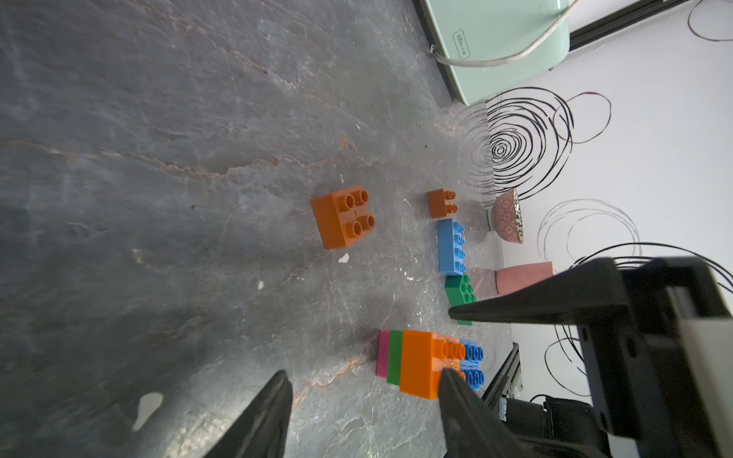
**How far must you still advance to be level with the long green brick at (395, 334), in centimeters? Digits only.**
6.0

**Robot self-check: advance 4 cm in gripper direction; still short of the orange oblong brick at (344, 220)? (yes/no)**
Yes.

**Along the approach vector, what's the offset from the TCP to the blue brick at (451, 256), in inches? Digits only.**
7.9

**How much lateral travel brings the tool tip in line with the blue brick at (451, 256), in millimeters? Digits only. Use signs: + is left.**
-107

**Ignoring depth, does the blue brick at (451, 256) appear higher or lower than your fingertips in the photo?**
Higher.

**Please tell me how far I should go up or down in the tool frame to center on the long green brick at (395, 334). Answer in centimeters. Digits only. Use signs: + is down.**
4.5

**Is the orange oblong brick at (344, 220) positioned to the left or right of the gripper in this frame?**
left

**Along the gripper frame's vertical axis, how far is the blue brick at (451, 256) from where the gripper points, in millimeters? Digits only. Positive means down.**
77

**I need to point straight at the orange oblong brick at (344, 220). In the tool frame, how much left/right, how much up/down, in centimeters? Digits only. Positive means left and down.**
1.1, -2.4

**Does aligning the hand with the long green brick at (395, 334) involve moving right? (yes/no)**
Yes.

